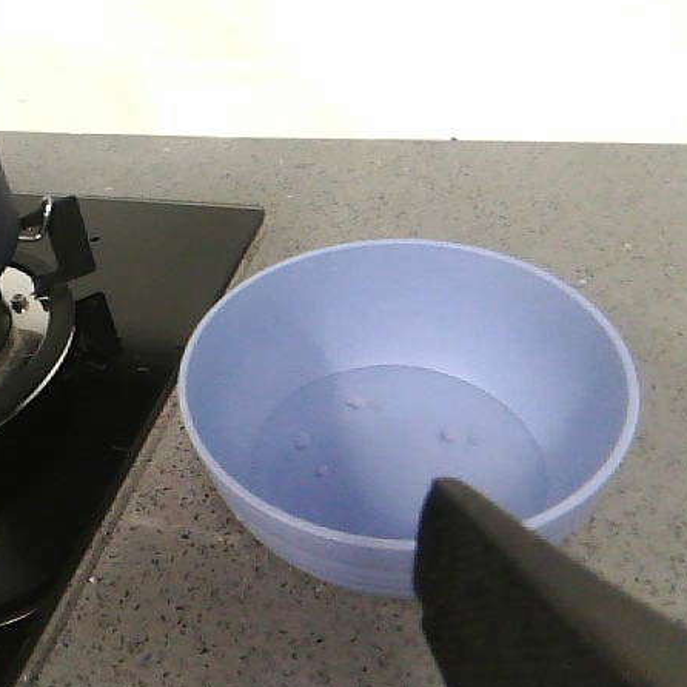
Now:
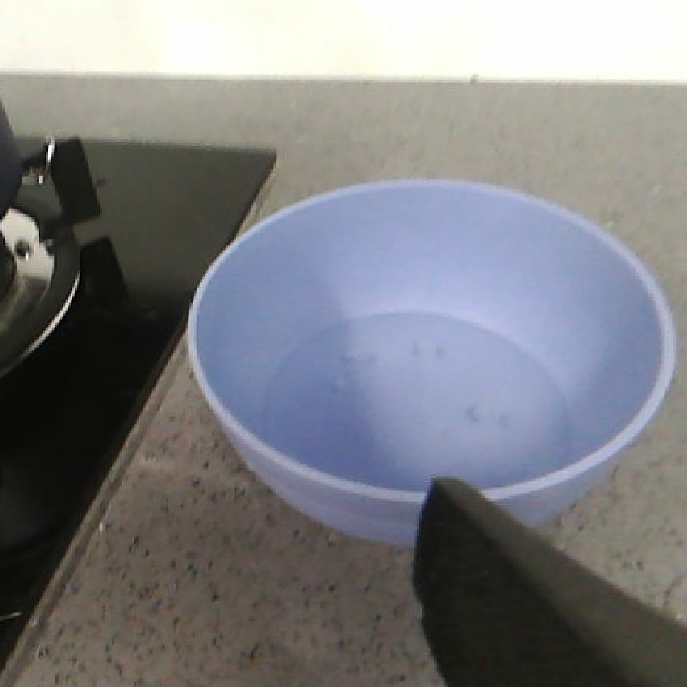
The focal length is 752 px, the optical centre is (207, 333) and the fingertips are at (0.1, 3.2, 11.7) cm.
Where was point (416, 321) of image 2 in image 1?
[401, 373]
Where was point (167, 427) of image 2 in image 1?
[157, 480]
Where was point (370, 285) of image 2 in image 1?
[355, 339]
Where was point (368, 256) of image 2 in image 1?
[353, 311]
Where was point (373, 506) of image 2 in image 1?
[360, 555]
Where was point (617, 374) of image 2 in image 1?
[588, 424]
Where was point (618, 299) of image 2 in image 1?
[587, 352]
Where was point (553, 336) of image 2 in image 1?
[528, 388]
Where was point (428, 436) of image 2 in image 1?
[414, 487]
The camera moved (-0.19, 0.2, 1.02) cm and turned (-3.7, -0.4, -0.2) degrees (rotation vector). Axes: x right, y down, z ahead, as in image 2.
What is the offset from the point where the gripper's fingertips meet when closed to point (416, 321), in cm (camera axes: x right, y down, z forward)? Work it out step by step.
Same point in image 1: (401, 373)
Lens distortion: small, but there's too little parallax to triangulate reliably
Depth: about 31.7 cm
Right of the camera = (x - centre x) * depth / focal length = (416 - 207) * 31.7 / 752 = 8.8 cm
Down from the camera = (y - centre y) * depth / focal length = (321 - 333) * 31.7 / 752 = -0.5 cm
Offset = (right, down, depth) - fingertips = (8.8, -0.5, 31.7) - (0.1, 3.2, 11.7) = (8.7, -3.7, 20.0) cm
Between the fingers? no
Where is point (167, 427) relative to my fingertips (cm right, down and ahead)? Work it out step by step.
Same point in image 1: (157, 480)
Lens distortion: small
With the camera's turn undone = (157, 480) rotated by (3.7, 0.4, 0.2) degrees = (162, 430)
Shift in x = 162 - 167 = -5 px, too small to triangulate
Depth: about 32.2 cm
Right of the camera = (x - centre x) * depth / focal length = (167 - 207) * 32.2 / 752 = -1.7 cm
Down from the camera = (y - centre y) * depth / focal length = (427 - 333) * 32.2 / 752 = 4.0 cm
Offset = (right, down, depth) - fingertips = (-1.7, 4.0, 32.2) - (0.1, 3.2, 11.7) = (-1.8, 0.8, 20.5) cm
Between the fingers? no
